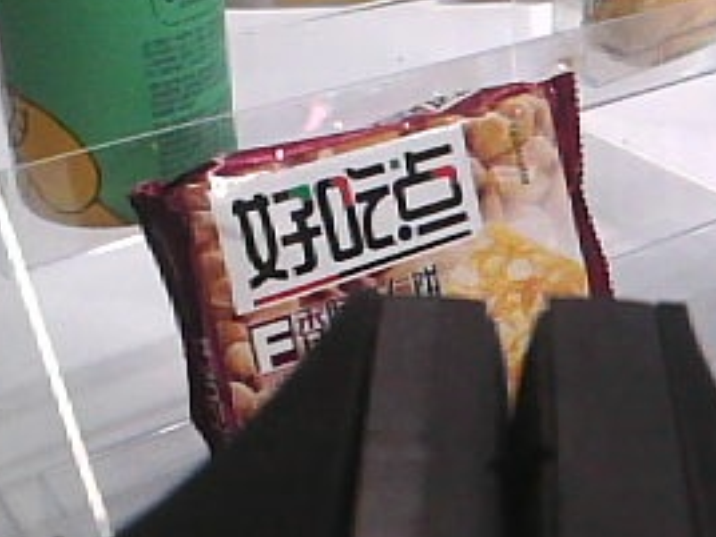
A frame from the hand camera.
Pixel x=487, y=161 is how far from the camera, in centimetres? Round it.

Approx. 39 cm.

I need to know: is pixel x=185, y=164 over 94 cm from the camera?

No.

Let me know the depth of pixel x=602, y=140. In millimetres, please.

Approx. 687 mm.

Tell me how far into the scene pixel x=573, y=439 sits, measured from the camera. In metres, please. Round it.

Approx. 0.09 m.

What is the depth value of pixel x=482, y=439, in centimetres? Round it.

Approx. 10 cm.

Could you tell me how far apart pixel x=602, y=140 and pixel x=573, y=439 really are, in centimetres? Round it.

Approx. 61 cm.

